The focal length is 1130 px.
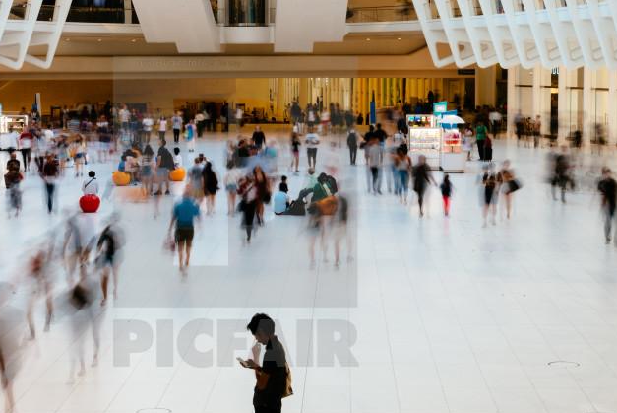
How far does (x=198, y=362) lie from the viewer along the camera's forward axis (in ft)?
34.8

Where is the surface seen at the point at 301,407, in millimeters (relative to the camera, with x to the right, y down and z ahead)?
(-59, 1628, 9288)

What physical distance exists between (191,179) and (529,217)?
6.30 meters

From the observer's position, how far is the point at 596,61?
32450 mm

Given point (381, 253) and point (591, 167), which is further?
point (591, 167)

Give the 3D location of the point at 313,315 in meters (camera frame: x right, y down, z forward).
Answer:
(0.05, 1.21, 12.69)

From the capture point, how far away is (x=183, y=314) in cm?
1257

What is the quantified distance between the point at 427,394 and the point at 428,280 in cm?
530

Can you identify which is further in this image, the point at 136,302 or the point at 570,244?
the point at 570,244

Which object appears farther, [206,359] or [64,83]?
[64,83]

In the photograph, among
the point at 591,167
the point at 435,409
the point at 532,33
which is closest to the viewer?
the point at 435,409

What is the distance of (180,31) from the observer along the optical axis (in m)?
43.2

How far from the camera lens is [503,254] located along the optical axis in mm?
16928

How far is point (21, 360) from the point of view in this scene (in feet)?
34.5

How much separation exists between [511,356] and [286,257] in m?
6.00

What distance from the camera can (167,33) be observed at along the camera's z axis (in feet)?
143

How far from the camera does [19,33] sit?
39.3m

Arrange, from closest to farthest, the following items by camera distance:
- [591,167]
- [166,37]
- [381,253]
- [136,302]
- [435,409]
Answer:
[435,409]
[136,302]
[381,253]
[591,167]
[166,37]

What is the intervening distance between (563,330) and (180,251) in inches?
212

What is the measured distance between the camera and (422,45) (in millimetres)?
52602

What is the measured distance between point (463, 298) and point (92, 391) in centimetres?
556

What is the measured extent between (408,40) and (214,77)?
909 cm

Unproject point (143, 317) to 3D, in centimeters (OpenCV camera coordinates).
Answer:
(-181, 122, 1238)
